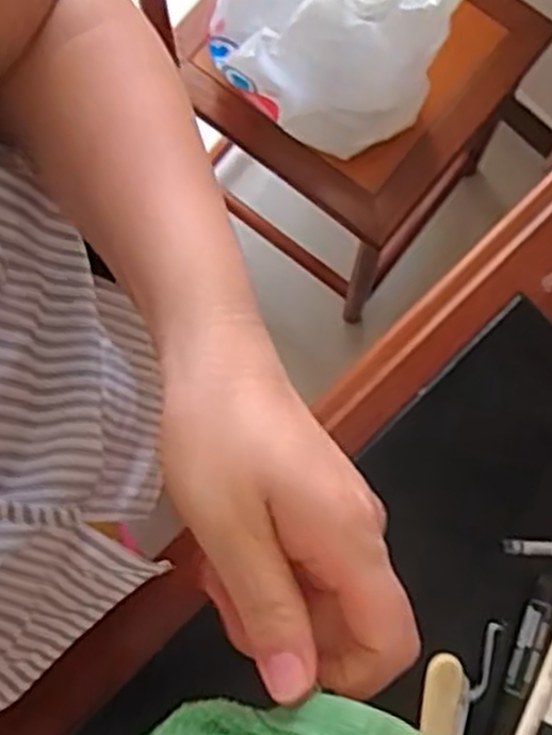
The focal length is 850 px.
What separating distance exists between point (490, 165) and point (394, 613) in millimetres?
1327

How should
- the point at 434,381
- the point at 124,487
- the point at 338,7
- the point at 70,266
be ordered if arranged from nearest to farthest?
the point at 70,266 → the point at 124,487 → the point at 434,381 → the point at 338,7

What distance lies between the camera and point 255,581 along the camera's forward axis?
26.6cm

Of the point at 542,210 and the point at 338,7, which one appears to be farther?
the point at 338,7

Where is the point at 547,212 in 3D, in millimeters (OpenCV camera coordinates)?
(212, -121, 662)

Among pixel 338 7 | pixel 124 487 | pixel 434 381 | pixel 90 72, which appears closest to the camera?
pixel 90 72

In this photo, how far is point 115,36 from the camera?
0.351m

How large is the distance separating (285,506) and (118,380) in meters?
0.226

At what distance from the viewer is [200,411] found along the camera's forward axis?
0.282 meters

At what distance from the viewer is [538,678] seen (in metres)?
0.568

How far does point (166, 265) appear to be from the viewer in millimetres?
305

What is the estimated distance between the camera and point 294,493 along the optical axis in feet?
0.873

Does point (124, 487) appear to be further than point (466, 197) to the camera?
No

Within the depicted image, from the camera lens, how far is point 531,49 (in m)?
1.079

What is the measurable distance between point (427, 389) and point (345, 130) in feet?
1.524

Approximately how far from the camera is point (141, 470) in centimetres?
51.4

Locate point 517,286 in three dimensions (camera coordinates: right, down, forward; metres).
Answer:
(0.182, -0.061, 0.639)

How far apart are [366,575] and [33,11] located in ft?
0.783

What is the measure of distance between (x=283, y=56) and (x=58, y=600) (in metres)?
0.617

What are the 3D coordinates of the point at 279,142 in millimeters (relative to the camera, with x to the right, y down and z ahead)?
(5, -272, 1026)

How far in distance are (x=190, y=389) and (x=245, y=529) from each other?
2.02 inches

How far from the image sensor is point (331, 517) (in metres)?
0.265
